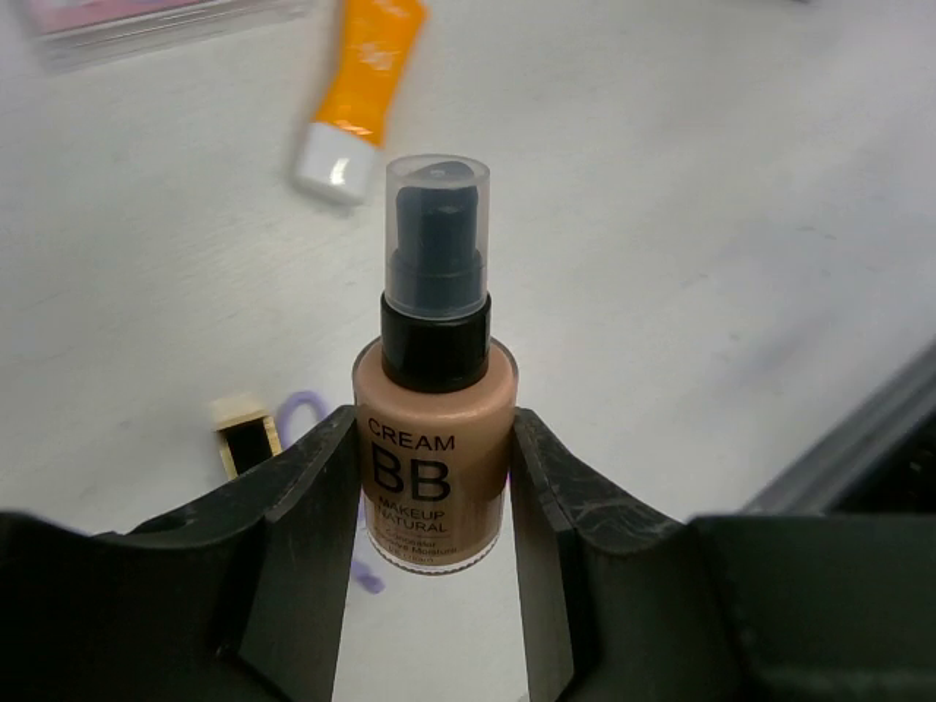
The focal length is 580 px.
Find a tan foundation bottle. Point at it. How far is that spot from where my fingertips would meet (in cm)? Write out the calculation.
Where the fingertips would meet: at (436, 421), depth ≈ 14.9 cm
Tan foundation bottle: at (433, 380), depth ≈ 11.8 cm
Ahead = object depth - fingertip depth = 11.8 - 14.9 = -3.1 cm
Right of the fingertips ≈ 0.1 cm
Down from the fingertips ≈ -1.2 cm
Straight-line distance = √(ahead² + right² + down²) = √((-3.1)² + 0.1² + (-1.2)²) = 3.3 cm
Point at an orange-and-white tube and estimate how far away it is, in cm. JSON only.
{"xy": [382, 28], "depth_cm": 27.6}
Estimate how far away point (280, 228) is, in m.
0.28
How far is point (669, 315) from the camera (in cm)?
36.5
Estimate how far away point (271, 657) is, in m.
0.07
